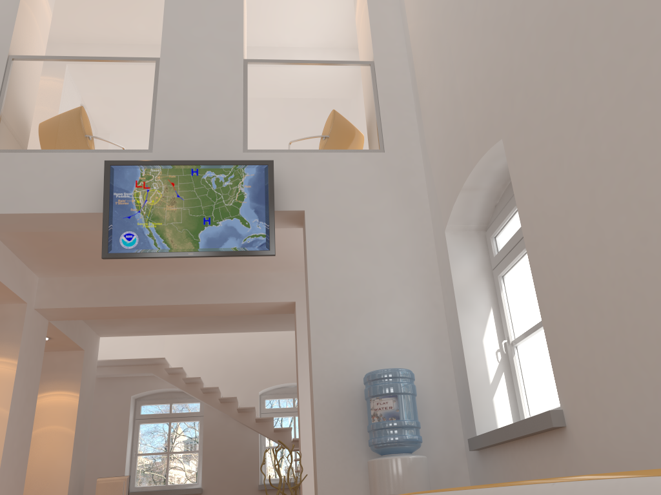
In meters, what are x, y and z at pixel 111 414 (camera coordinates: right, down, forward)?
(-3.89, 2.97, 10.20)

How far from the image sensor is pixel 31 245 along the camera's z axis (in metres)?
6.23

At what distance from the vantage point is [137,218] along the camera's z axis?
467 centimetres

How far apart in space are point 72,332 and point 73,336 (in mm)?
57

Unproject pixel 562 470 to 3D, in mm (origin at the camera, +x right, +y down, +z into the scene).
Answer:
(1154, 1112, 2846)

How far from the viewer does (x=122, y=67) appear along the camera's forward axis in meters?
5.49

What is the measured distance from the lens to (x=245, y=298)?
7.19m

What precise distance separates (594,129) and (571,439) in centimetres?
146

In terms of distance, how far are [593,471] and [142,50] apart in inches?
317

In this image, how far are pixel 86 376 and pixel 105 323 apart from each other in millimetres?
855

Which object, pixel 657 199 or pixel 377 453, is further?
pixel 377 453

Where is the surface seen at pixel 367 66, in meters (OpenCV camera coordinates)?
(0.37, -1.82, 5.77)

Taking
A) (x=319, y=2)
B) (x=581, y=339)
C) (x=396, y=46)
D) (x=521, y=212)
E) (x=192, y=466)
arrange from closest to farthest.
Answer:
(x=581, y=339) < (x=521, y=212) < (x=396, y=46) < (x=319, y=2) < (x=192, y=466)

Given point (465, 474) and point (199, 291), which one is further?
point (199, 291)

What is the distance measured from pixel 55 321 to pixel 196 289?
205 centimetres

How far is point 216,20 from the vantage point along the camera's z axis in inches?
229

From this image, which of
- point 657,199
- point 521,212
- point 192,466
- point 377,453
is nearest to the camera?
point 657,199

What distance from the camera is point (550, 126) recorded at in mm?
2907

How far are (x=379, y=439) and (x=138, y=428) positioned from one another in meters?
7.86

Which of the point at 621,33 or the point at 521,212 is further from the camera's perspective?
the point at 521,212

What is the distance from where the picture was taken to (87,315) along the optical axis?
724 cm

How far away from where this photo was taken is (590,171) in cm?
255

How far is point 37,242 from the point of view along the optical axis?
615 cm
